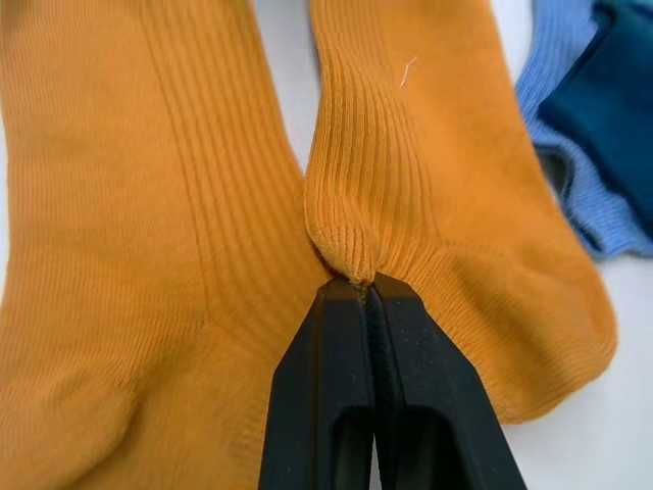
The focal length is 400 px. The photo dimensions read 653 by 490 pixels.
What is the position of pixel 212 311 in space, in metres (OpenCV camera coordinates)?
(-0.027, 0.016, 0.097)

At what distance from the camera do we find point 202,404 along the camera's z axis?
0.295 feet

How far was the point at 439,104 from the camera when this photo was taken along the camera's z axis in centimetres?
13.5

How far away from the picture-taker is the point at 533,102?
0.151m

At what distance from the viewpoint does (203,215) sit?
0.338ft

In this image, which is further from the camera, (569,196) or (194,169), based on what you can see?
(569,196)

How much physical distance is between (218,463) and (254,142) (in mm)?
81

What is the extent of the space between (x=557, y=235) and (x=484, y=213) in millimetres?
24

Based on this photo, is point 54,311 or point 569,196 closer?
point 54,311

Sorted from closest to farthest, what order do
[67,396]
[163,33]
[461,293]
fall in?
[67,396]
[461,293]
[163,33]

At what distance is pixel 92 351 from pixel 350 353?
59mm

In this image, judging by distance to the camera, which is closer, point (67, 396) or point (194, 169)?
point (67, 396)

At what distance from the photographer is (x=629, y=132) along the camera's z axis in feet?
0.477

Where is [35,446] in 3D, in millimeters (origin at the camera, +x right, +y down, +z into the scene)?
(-57, 39, 77)

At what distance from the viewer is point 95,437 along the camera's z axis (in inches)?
3.12

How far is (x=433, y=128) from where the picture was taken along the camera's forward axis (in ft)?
0.420

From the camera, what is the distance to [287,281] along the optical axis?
0.101 metres

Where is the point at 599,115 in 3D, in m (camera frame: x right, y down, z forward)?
(0.102, -0.049, 0.146)

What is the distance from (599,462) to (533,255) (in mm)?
55

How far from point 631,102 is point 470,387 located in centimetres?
15.1

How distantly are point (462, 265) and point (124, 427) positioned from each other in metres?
0.088

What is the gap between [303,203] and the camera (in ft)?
0.358

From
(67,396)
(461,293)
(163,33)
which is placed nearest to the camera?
(67,396)
